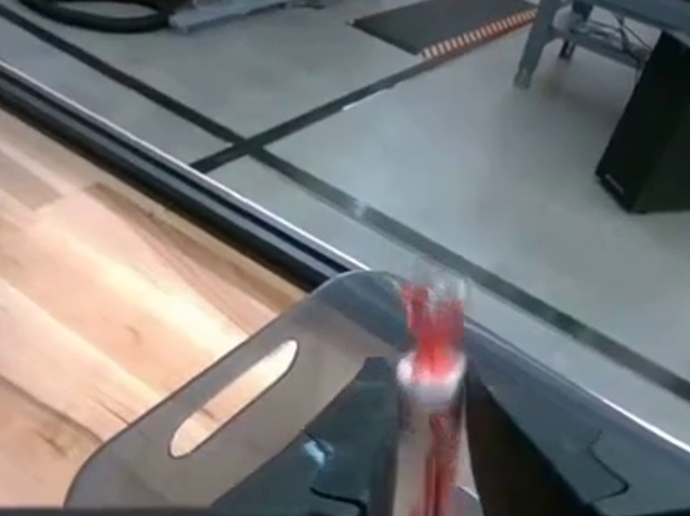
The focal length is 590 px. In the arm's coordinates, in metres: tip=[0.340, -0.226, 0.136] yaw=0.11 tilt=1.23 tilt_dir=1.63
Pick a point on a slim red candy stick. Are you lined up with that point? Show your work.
Slim red candy stick: pixel (430, 417)
Where the gripper would land if lowered vertically: (446, 388)
Gap right in the picture ≈ -0.003 m
Gap up in the picture ≈ -0.007 m
Picture right, in the arm's axes = (cos(yaw), sin(yaw)) = (cos(0.11), sin(0.11)) = (0.994, 0.110)
Picture up, in the arm's axes = (-sin(yaw), cos(yaw)) = (-0.110, 0.994)
Move = gap right · picture right + gap up · picture up = -0.003 · (0.994, 0.110) + (-0.007) · (-0.110, 0.994) = (-0.002, -0.007) m
Target = tip + move = (0.340, -0.226) + (-0.002, -0.007) = (0.338, -0.233) m
Distance to move = √((-0.002)² + (-0.007)²) = 0.007 m
Lined up (within 0.02 m)? 0.007 < 0.02, so yes
